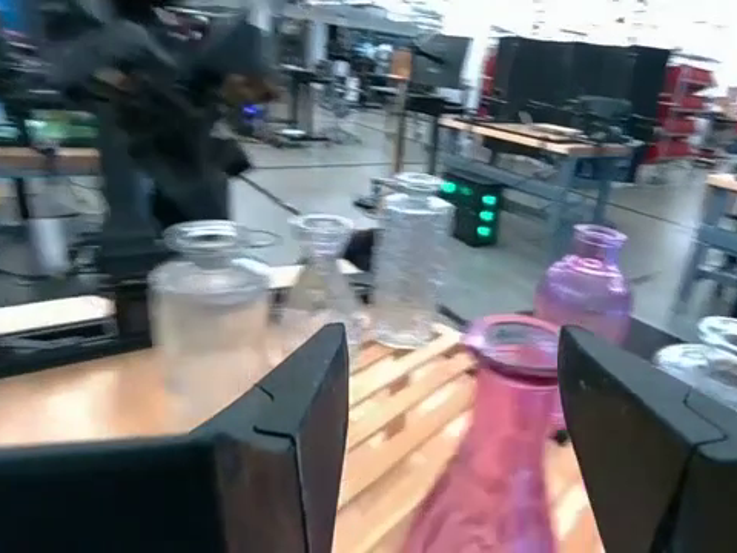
<question>I'd like the distance from the camera to the surface at (x=601, y=71). (in cm) Use a full sentence.</question>
<answer>From the viewpoint of this photo, the surface at (x=601, y=71) is 382cm away.</answer>
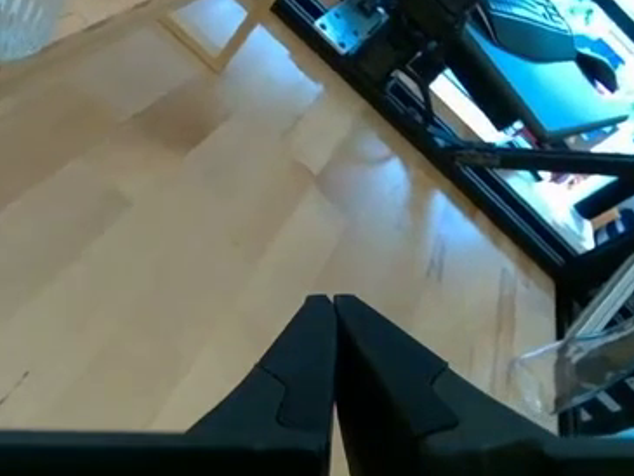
<question>I'd like the distance from the camera to the surface at (x=471, y=77). (in cm) Use a full sentence.</question>
<answer>From the viewpoint of this photo, the surface at (x=471, y=77) is 84cm away.</answer>
